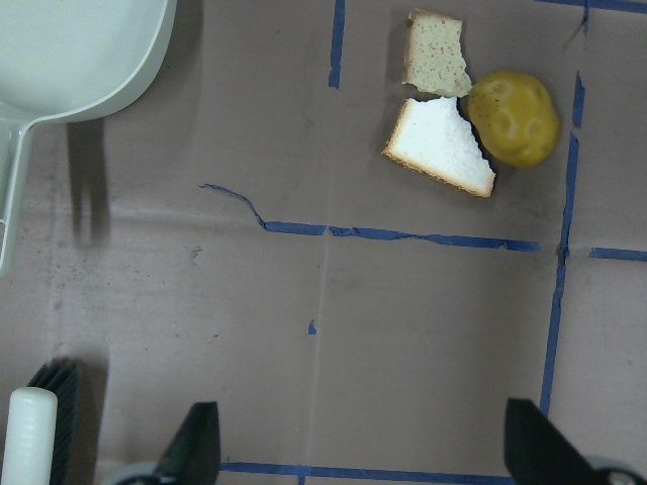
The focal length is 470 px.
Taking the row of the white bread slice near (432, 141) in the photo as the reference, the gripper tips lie below it.
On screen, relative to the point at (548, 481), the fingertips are higher.
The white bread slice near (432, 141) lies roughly 32.4 centimetres from the fingertips.
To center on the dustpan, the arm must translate left.
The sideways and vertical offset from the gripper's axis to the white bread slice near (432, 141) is 8.5 centimetres right and 11.9 centimetres up.
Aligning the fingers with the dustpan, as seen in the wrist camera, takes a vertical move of 19.4 centimetres up.
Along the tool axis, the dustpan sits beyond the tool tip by 29.1 centimetres.
